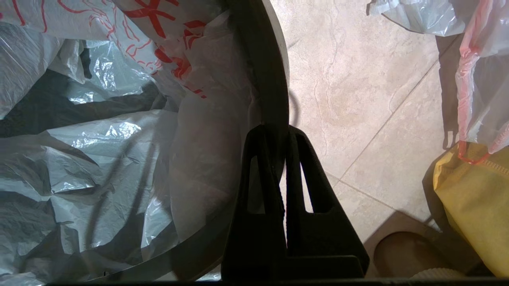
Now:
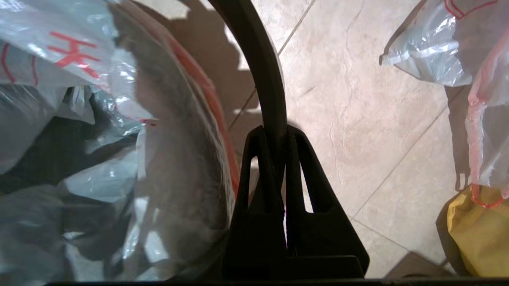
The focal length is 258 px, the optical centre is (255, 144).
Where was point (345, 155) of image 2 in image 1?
[331, 115]
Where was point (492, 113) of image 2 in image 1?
[484, 64]
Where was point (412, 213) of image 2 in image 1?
[399, 173]
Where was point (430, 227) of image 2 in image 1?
[417, 186]
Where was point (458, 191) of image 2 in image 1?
[445, 149]
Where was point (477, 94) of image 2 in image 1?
[469, 44]
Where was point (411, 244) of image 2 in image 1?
[397, 204]
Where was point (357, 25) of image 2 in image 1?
out of view
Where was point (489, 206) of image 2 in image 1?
[475, 162]
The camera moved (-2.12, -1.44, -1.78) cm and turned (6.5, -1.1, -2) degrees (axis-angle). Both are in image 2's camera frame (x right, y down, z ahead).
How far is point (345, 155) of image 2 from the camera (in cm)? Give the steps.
Match in image 1: (331, 115)
Lens distortion: small
With the camera's turn undone = (331, 115) rotated by (-6.5, 1.1, 2) degrees = (336, 147)
Disparity in x = 336 - 345 = -9 px, too small to triangulate
Depth by eye ~ 46.5 cm
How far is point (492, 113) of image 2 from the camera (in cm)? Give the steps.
Match in image 1: (484, 64)
Lens distortion: small
With the camera's turn undone = (484, 64) rotated by (-6.5, 1.1, 2) degrees = (489, 102)
Disparity in y = 102 - 113 = -11 px
Pixels from centre = 102 - 144 = -42 px
Depth = (focal length * move down - pixels from centre * move ahead) / disparity = (258 * (-1.44) - (-42) * (-1.78)) / (-11) = (-371.52 - 74.76) / (-11) = -446.28 / (-11) = 40.6 cm
